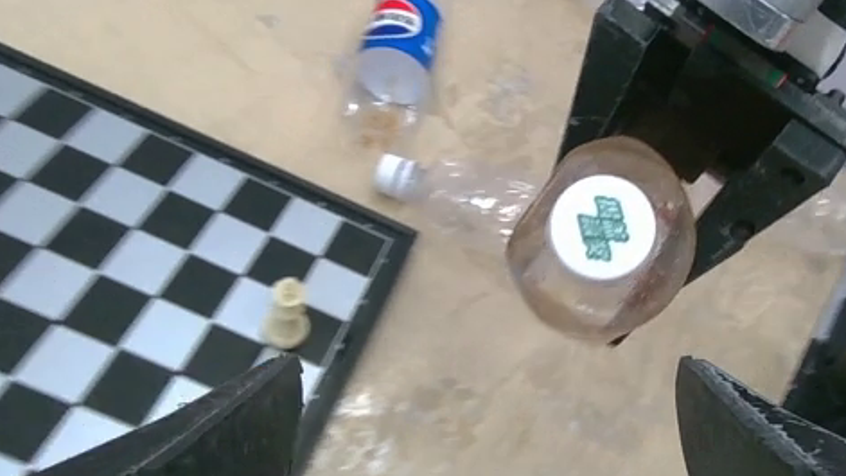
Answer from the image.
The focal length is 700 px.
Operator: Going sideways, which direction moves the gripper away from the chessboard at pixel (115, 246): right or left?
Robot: Right
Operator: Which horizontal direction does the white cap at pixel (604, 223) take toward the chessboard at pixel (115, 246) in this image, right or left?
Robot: Left
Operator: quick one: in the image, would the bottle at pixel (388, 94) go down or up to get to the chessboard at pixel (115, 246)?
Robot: Down
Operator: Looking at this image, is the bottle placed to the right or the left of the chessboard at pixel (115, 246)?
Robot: Right
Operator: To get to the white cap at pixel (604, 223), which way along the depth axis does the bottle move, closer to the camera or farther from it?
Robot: Closer
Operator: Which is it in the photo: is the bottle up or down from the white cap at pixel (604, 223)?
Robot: Up
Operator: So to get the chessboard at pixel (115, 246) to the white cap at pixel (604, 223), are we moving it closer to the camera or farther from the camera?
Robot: Closer
